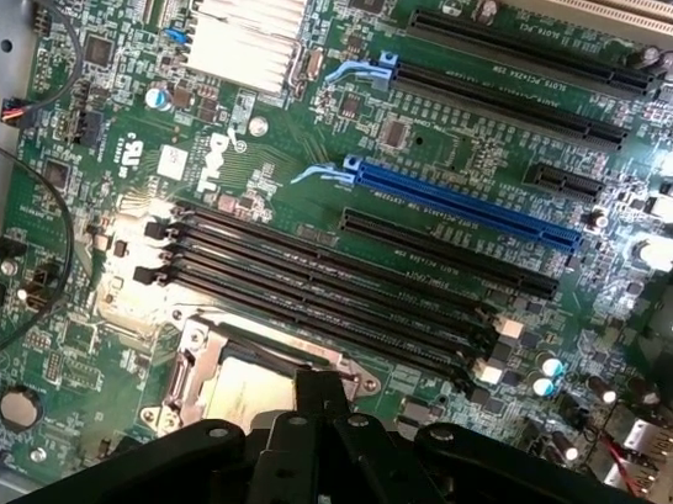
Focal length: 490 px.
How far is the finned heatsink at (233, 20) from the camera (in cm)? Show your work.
Physical size ~ 4.3 cm
Edge pixels: (196, 10), (298, 39)
Size in pixels = sqrt((298 - 196)**2 + (39 - 10)**2) = 106 px
Depth = focal length * physical size / size in pixels = 490 * 4.3 / 106 = 19.9 cm
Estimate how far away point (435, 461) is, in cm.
9.9
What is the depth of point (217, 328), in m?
0.22
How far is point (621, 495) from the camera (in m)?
0.08
